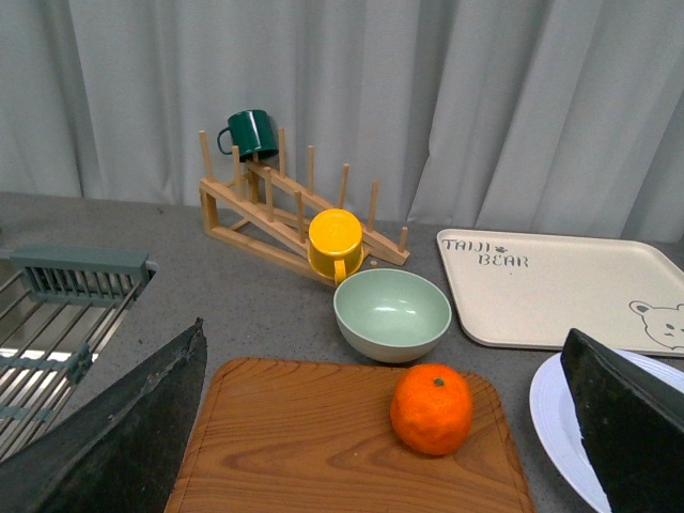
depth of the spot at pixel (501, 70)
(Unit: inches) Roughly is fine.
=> 25 inches
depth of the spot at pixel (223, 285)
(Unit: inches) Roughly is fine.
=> 23 inches
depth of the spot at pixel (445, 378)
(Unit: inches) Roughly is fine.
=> 15 inches
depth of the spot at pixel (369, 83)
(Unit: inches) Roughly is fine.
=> 25 inches
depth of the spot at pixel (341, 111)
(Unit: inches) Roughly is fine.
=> 27 inches
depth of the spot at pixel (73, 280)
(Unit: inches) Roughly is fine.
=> 25 inches
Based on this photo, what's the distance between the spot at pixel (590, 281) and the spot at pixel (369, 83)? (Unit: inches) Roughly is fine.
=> 18 inches
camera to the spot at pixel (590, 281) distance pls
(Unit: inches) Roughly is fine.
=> 26 inches
